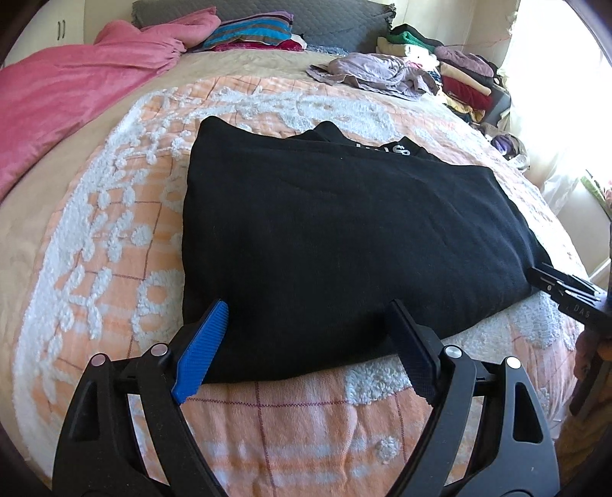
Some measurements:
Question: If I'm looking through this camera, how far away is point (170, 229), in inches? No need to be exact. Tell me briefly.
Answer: From the viewpoint of this photo, point (170, 229) is 6 in away.

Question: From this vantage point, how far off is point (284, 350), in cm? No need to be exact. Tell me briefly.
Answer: Point (284, 350) is at a depth of 10 cm.

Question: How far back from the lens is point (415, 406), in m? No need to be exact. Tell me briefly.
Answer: From the lens, point (415, 406) is about 0.11 m away.

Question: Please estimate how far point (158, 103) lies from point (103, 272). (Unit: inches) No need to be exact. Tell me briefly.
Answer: Taking depth into account, point (158, 103) and point (103, 272) are 14 in apart.

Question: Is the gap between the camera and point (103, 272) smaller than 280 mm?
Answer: yep

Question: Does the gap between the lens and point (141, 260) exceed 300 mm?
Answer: nope

